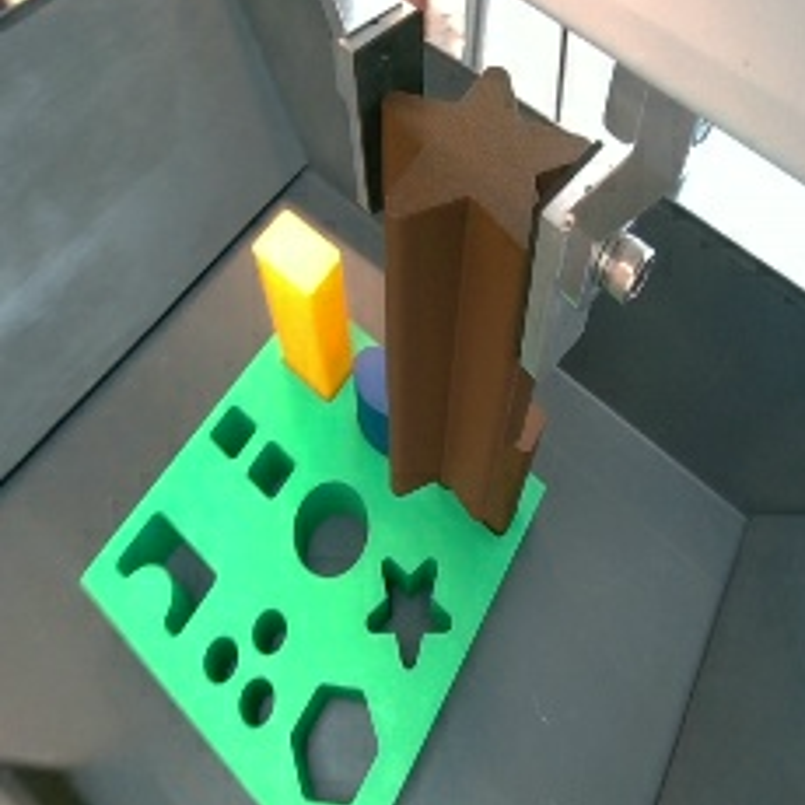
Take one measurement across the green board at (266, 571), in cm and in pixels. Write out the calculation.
Physical span ≈ 23.3 cm
Edge pixels: (142, 505), (457, 673)
Span in pixels = √((457 - 142)² + (673 - 505)²) = 357 px
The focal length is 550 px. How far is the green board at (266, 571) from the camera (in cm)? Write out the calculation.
Distance from the camera = focal length × physical span / span in pixels = 550 × 23.3 / 357 = 35.9 cm
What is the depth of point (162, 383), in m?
0.475
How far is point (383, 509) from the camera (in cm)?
38.7
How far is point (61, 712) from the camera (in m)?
0.370
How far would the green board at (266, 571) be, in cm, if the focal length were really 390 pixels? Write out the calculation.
Distance from the camera = focal length × physical span / span in pixels = 390 × 23.3 / 357 = 25.5 cm
